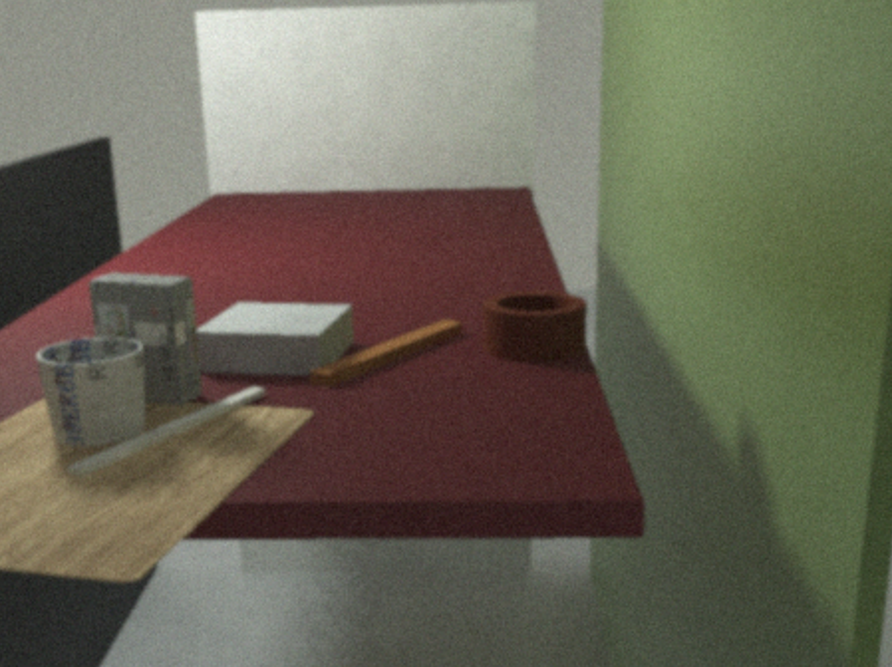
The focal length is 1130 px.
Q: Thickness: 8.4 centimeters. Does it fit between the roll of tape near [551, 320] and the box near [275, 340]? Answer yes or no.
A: yes
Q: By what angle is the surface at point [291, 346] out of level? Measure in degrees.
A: 89
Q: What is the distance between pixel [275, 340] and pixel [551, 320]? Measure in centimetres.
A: 26.6
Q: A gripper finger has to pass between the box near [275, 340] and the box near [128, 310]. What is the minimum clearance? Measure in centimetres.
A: 6.6
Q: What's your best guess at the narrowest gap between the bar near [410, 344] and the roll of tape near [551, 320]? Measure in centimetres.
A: 4.6
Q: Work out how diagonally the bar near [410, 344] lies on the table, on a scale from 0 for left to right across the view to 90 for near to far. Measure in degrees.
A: 56
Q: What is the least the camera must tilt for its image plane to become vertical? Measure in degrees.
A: 15
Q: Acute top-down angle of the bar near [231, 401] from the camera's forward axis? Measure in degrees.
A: 29
